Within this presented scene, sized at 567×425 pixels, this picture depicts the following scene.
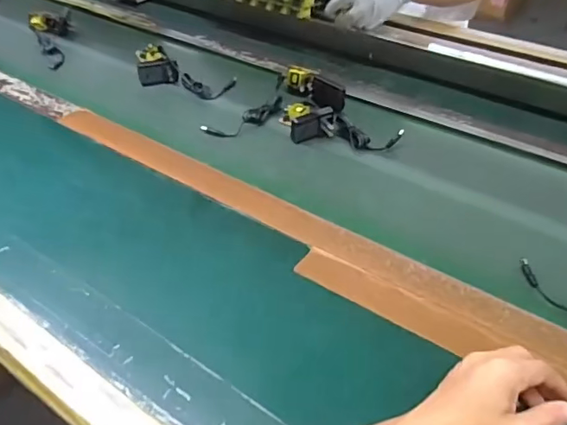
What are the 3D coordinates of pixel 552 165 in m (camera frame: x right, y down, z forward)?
(0.389, -0.068, 0.743)

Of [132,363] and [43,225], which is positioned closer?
[132,363]

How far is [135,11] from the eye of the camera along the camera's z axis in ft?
3.989

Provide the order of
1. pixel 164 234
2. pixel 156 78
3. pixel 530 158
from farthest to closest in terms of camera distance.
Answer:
pixel 156 78 → pixel 530 158 → pixel 164 234

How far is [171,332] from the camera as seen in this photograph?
50.9cm

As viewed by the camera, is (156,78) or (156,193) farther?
(156,78)

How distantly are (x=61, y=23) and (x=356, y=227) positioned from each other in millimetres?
856

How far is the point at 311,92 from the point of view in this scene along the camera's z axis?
870 mm

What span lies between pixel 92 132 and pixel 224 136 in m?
0.204

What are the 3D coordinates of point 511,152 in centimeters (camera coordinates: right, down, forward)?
(34.4, -9.1, 77.7)

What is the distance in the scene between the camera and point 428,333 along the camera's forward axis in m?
0.502

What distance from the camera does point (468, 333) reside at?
49.8 centimetres

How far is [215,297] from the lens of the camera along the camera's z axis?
1.785ft

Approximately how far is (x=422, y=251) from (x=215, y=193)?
27.1 centimetres

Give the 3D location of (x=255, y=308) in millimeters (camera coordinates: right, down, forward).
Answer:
(-29, 100, 538)

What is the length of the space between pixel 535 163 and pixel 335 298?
411mm

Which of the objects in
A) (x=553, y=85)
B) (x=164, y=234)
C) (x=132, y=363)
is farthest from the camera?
(x=553, y=85)

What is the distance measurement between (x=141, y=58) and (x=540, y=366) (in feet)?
2.643

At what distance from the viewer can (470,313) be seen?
0.517 metres

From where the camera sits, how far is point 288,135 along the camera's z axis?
79.5 cm

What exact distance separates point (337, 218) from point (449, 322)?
21.6 cm

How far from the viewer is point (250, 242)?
0.601m

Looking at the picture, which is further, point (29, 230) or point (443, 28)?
point (443, 28)
